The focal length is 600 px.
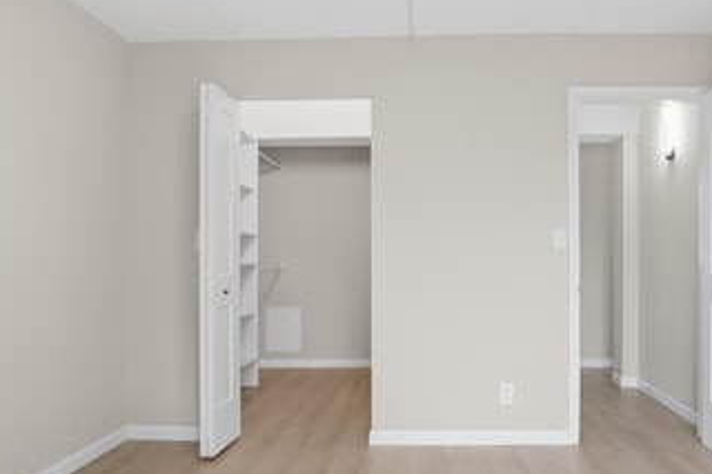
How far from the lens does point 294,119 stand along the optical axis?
5.52 metres

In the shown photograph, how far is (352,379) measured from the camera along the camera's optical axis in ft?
18.4

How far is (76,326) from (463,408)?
2145 millimetres

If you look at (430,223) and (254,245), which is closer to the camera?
(430,223)

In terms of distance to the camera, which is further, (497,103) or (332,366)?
(332,366)

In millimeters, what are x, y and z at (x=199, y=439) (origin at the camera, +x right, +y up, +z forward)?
(-912, -1208, 3571)

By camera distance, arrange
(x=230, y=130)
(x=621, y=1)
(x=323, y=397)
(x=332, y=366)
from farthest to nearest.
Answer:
(x=332, y=366), (x=323, y=397), (x=230, y=130), (x=621, y=1)

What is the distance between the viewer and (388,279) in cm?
353

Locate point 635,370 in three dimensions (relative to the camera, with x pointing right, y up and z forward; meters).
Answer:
(2.42, -1.16, 4.97)

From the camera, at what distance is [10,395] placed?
8.85 feet

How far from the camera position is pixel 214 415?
3.24 m

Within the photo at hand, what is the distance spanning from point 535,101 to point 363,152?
308cm

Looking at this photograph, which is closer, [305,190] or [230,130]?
[230,130]

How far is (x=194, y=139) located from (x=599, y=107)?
341 cm

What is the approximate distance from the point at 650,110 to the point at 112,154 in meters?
3.97

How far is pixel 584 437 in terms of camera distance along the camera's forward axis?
3473mm

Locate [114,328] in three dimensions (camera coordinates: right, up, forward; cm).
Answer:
(-138, -54, 359)

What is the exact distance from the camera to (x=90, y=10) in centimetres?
341

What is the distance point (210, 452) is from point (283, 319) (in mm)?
3166

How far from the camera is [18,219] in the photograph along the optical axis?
2807 millimetres

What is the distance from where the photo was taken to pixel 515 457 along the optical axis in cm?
315

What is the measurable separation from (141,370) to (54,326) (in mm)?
768

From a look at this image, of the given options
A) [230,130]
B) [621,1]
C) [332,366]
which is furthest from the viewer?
[332,366]
